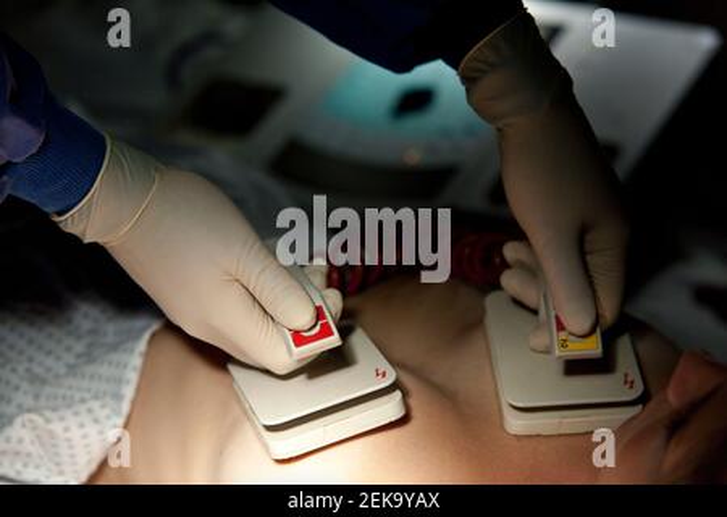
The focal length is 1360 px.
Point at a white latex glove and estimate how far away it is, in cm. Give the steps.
Position in the image: (553, 173)
Edges: (501, 28), (608, 325)
Size in the image = sqrt((608 - 501)**2 + (325 - 28)**2) = 316 px
Real size ~ 20.2 cm
Depth = focal length * real size / size in the image = 1360 * 20.2 / 316 = 86.9 cm
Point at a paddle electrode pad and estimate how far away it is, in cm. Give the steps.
Position in the image: (320, 386)
Edges: (251, 420), (385, 357)
Size in the image = sqrt((385 - 251)**2 + (420 - 357)**2) = 148 px
Real size ~ 8.9 cm
Depth = focal length * real size / size in the image = 1360 * 8.9 / 148 = 81.8 cm
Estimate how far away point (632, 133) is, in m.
1.14
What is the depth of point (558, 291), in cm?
84.0
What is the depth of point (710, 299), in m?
1.03
